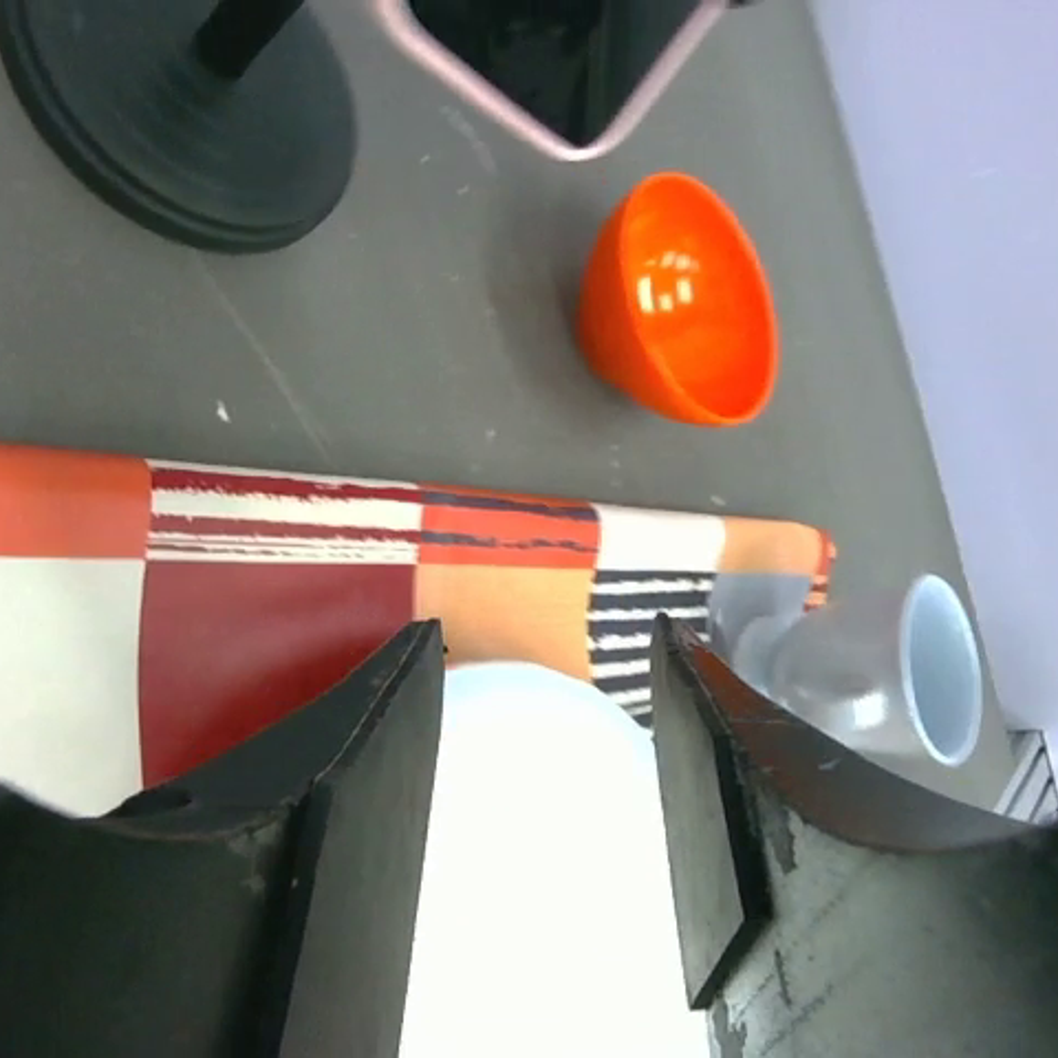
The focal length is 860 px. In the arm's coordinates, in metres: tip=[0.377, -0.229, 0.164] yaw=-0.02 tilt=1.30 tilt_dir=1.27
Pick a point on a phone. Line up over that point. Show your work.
Phone: pixel (567, 71)
Spot straight below the gripper: (204, 703)
Offset right in the image ≈ 0.001 m
Offset up in the image ≈ 0.121 m
Image right, in the arm's axes = (cos(yaw), sin(yaw)) = (cos(-0.02), sin(-0.02)) = (1.000, -0.020)
Image up, in the arm's axes = (-sin(yaw), cos(yaw)) = (0.020, 1.000)
Move = offset right · image right + offset up · image up = 0.001 · (1.000, -0.020) + 0.121 · (0.020, 1.000) = (0.003, 0.121) m
New position = tip + move = (0.377, -0.229) + (0.003, 0.121) = (0.380, -0.108) m
Distance to move = √(0.003² + 0.121²) = 0.121 m
Lined up before the move (within 0.02 m)? 0.121 ≥ 0.02, so no
